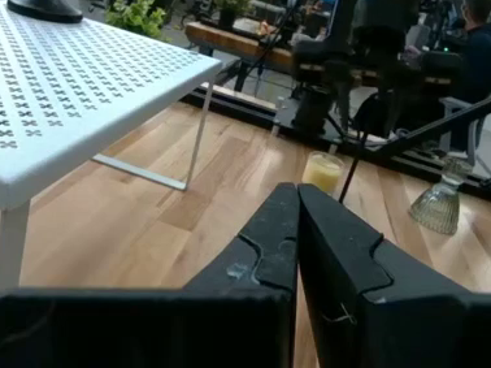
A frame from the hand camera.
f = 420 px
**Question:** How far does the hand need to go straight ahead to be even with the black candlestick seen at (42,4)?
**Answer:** 33 cm

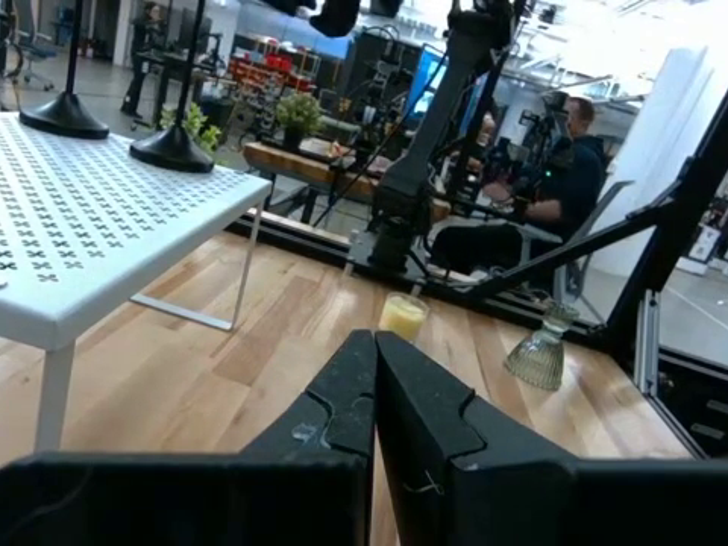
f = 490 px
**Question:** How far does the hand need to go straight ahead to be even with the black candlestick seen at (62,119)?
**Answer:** 32 cm

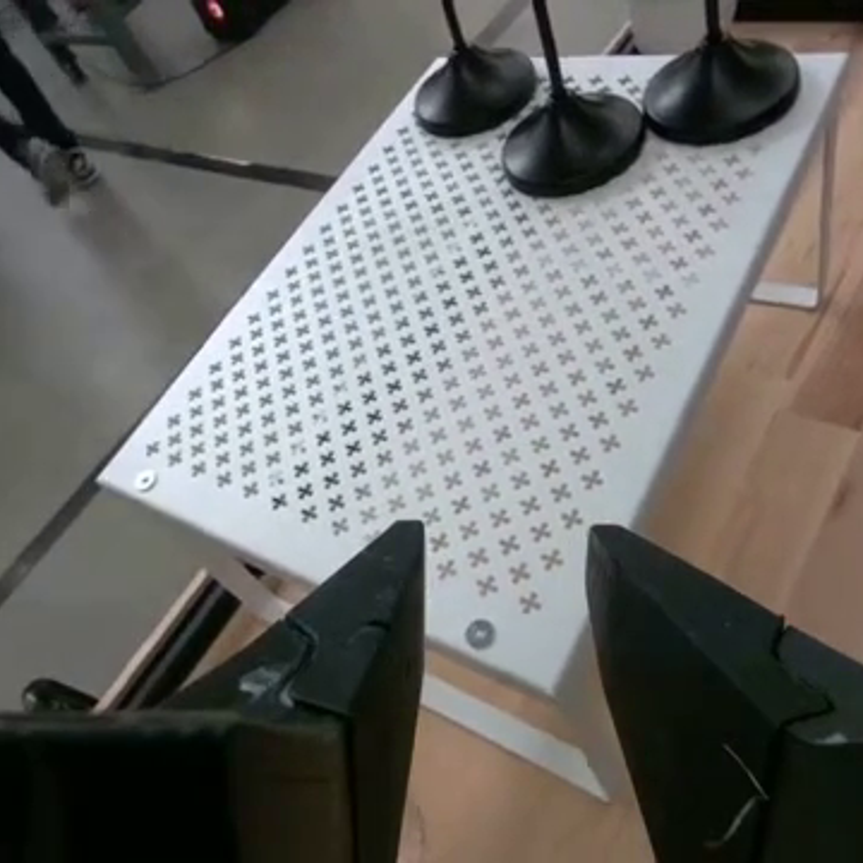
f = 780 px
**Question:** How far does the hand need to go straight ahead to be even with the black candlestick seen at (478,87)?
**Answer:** 35 cm

